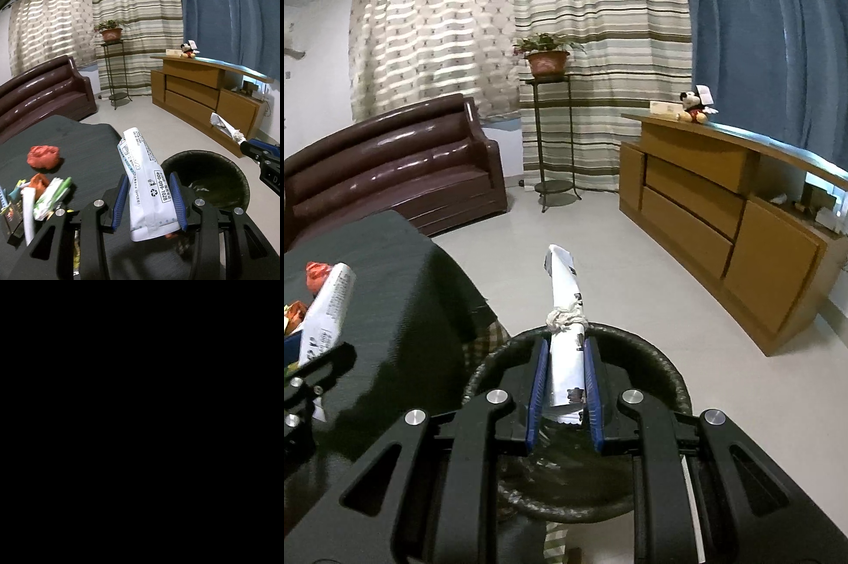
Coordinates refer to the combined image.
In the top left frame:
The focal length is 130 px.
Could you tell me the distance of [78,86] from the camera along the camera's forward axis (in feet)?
5.35

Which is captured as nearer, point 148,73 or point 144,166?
point 144,166

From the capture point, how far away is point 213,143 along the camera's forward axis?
1064 millimetres

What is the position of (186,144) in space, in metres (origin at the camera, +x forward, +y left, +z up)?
(1.096, -0.396, -0.038)

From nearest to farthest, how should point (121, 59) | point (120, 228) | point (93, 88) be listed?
point (120, 228), point (121, 59), point (93, 88)

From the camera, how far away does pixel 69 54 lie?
159.5 centimetres

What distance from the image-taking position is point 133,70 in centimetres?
180.9

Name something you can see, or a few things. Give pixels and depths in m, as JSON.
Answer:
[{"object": "table", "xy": [94, 146], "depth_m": 0.257}, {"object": "white packet", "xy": [144, 172], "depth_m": 0.103}]

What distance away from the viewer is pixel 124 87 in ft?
6.35

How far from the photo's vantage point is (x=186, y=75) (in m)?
1.03

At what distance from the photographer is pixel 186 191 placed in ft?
0.28

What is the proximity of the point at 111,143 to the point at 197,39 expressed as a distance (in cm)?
167.3

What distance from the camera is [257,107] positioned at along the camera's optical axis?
601 millimetres

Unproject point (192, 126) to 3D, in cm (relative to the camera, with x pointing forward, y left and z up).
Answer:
(128.3, -53.2, 14.2)

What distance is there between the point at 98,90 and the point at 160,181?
92.28 inches

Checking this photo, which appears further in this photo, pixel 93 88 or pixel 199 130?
pixel 93 88

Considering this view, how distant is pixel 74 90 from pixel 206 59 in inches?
69.70

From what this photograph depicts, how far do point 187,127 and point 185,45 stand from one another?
2.811ft
